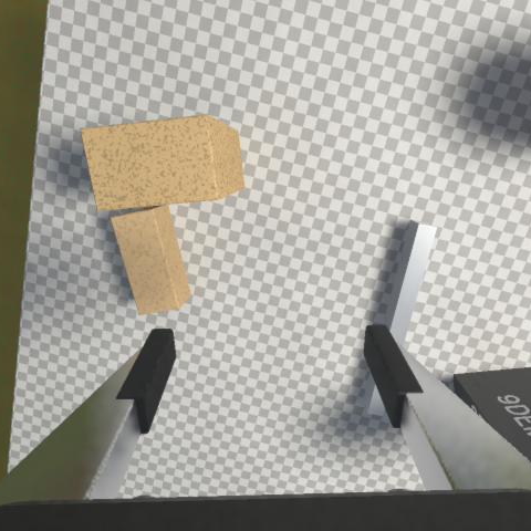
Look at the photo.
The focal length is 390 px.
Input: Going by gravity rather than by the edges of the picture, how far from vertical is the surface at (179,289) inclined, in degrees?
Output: 1
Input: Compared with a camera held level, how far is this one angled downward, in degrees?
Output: 74
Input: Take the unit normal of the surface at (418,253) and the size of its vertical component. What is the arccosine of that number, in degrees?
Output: 1
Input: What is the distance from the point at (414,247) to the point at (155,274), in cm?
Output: 18
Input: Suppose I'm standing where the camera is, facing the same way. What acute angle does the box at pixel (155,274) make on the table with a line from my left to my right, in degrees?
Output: 79
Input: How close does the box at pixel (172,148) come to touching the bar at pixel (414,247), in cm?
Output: 12
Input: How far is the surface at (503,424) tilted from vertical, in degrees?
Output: 0
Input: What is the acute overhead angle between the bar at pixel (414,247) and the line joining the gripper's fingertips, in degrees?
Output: 80
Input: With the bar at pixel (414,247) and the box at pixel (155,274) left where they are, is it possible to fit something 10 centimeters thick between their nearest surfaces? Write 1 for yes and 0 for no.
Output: 1
